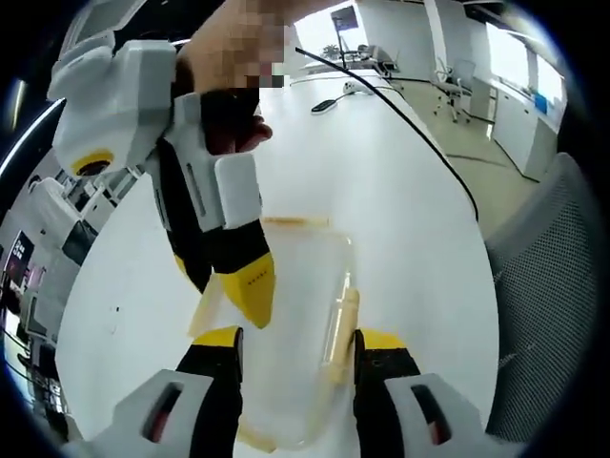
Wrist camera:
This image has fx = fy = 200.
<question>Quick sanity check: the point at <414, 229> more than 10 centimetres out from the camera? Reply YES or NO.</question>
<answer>YES</answer>
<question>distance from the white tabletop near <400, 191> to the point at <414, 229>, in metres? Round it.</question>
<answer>~0.07 metres</answer>
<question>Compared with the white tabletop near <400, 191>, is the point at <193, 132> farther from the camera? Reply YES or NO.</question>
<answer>NO</answer>
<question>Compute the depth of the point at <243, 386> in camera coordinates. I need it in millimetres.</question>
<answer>~156 millimetres</answer>
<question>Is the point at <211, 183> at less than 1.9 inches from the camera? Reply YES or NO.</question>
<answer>NO</answer>
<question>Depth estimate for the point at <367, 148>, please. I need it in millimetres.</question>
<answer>~349 millimetres</answer>
